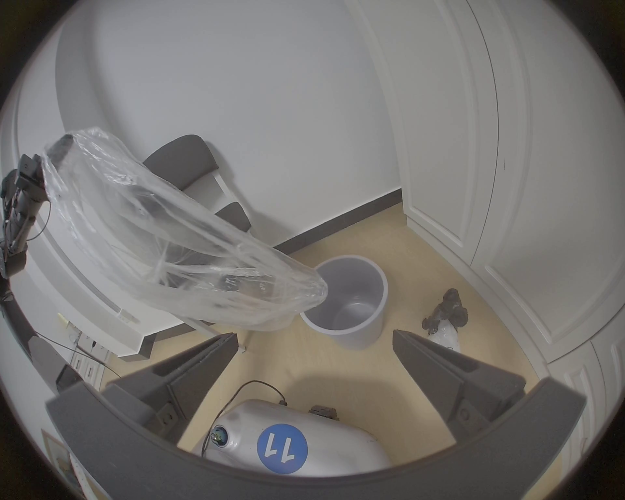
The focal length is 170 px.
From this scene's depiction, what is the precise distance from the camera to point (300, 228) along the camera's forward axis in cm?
92.1

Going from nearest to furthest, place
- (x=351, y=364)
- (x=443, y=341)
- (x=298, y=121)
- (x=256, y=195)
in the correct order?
(x=443, y=341), (x=351, y=364), (x=298, y=121), (x=256, y=195)

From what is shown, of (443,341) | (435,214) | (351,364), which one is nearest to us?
(443,341)

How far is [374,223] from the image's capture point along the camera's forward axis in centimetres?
90.9

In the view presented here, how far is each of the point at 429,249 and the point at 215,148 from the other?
3.341 feet

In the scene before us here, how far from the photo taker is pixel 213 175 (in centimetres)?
64.9

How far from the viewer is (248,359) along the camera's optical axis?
59.7 cm

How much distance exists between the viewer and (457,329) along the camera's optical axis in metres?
0.359

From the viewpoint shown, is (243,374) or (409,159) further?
(243,374)

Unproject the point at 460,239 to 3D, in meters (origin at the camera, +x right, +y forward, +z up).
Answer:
(0.481, 0.437, 0.037)

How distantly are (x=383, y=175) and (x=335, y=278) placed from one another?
655 mm

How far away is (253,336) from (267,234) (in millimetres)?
515

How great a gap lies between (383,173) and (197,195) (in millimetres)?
954

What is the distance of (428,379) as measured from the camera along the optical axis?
5.2cm

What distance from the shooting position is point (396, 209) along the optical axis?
0.912 meters

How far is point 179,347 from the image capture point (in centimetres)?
79.5

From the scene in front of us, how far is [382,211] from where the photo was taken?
3.135ft

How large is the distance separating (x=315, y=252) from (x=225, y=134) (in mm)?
715

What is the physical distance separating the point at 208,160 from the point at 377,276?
0.737 metres

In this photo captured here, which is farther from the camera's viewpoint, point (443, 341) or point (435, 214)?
point (435, 214)

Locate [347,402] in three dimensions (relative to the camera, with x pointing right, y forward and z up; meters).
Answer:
(0.104, 0.385, -0.448)

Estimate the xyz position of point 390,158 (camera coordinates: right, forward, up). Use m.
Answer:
(0.413, 0.776, 0.486)

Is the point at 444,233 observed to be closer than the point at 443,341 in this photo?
No
